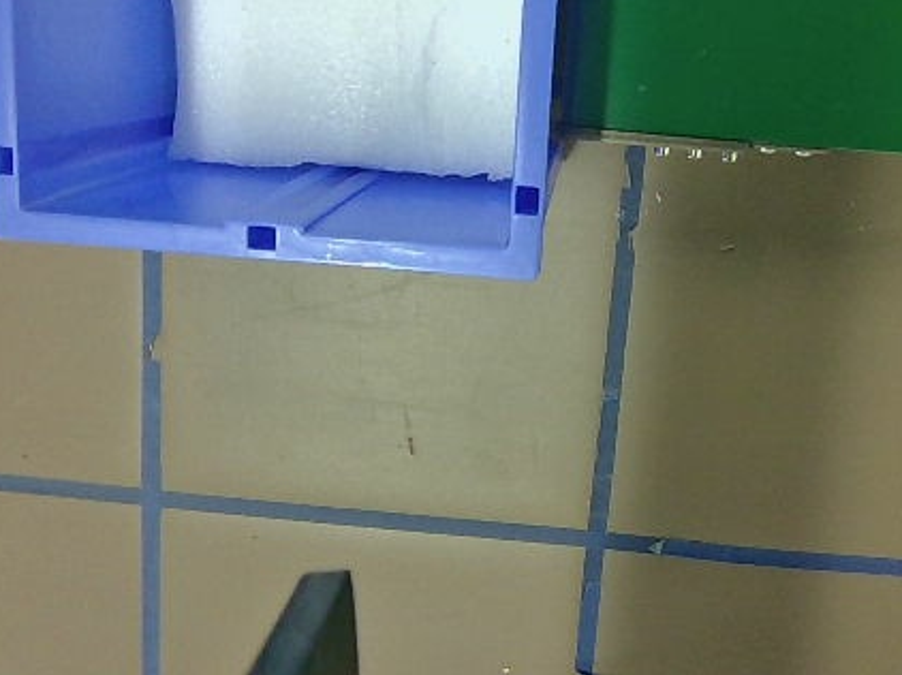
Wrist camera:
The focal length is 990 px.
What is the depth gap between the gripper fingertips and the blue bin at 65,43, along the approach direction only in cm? The approach depth from the fingertips to the blue bin at 65,43 is about 23.0 centimeters.
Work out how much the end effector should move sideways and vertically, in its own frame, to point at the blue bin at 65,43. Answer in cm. To line the gripper up with the blue bin at 65,43 in its own frame, it should move 20.8 centimeters left and 10.6 centimeters up.
